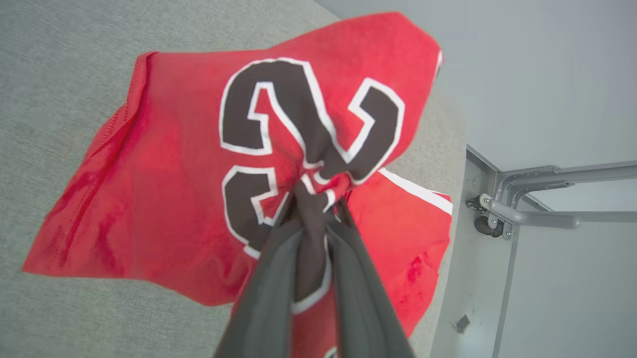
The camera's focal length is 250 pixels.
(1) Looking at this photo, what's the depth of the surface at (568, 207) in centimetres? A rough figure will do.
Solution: Its depth is about 86cm.
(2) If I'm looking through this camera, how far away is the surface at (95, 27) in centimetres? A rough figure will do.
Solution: 19cm from the camera.
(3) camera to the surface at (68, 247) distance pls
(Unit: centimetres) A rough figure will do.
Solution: The surface at (68, 247) sits about 15cm away.
